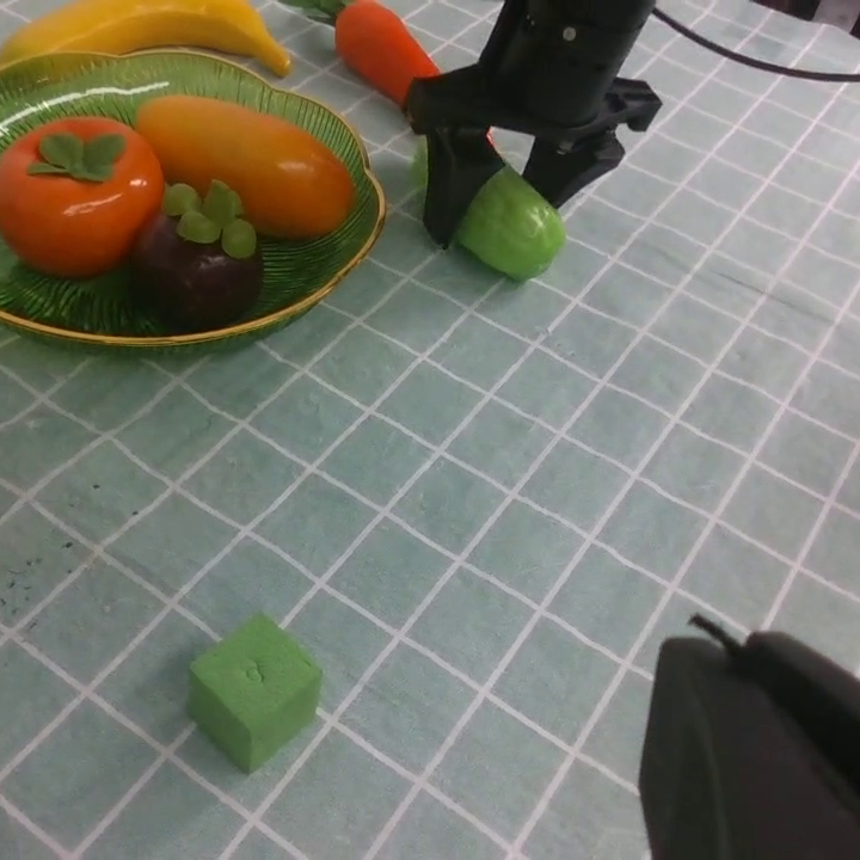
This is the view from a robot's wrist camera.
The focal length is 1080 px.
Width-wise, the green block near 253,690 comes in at 4.9 cm.
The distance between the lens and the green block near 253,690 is 37.8 cm.
